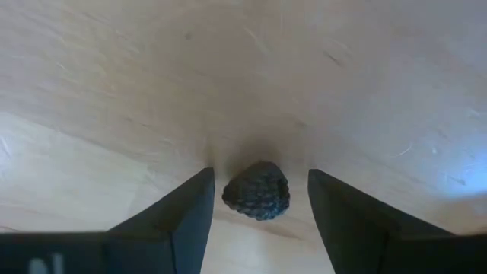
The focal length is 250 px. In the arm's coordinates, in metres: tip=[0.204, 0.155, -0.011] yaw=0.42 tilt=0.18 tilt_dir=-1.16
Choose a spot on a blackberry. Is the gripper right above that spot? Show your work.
Blackberry: at (257, 189)
Spot straight below the gripper: (267, 178)
Error right in the image: about -0.005 m
Error up in the image: about 0.002 m
Image right, in the arm's axes = (cos(yaw), sin(yaw)) = (cos(0.42), sin(0.42)) = (0.913, 0.408)
Image up, in the arm's axes = (-sin(yaw), cos(yaw)) = (-0.408, 0.913)
Move = error right * image right + error up * image up = -0.005 * (0.913, 0.408) + 0.002 * (-0.408, 0.913) = (-0.005, 0.000) m
Goal = tip + move = (0.204, 0.155) + (-0.005, 0.000) = (0.199, 0.155) m
Distance to move = sqrt((-0.005)^2 + 0.000^2) = 0.005 m
Lined up (within 0.02 m)? 0.005 < 0.02, so yes
